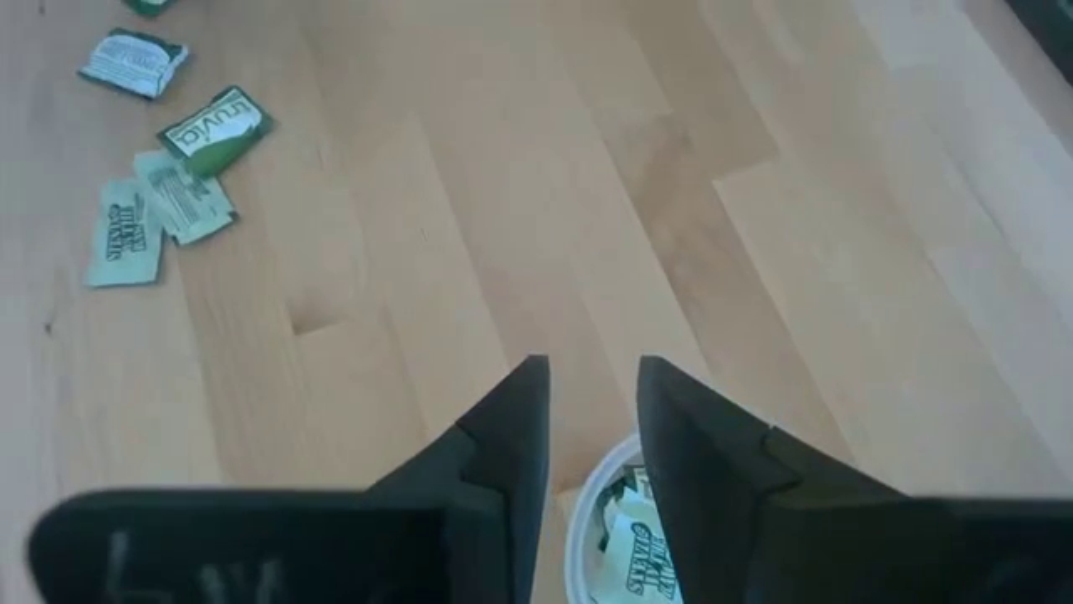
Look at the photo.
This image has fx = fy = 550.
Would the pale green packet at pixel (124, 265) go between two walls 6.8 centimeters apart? yes
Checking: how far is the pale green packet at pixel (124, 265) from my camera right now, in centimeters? 26.8
